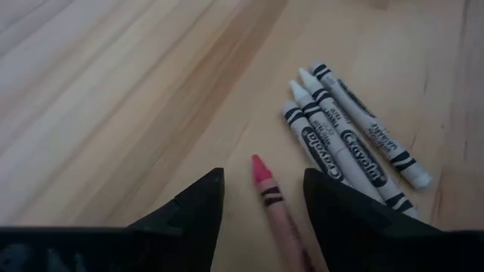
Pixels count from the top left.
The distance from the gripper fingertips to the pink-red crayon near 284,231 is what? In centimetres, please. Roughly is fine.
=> About 2 cm
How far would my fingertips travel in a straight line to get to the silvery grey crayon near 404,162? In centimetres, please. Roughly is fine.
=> About 6 cm
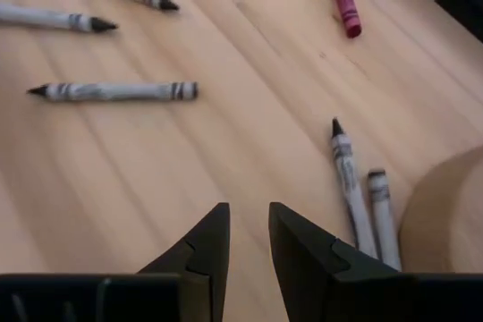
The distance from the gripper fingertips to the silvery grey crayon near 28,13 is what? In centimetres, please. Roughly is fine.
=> About 18 cm
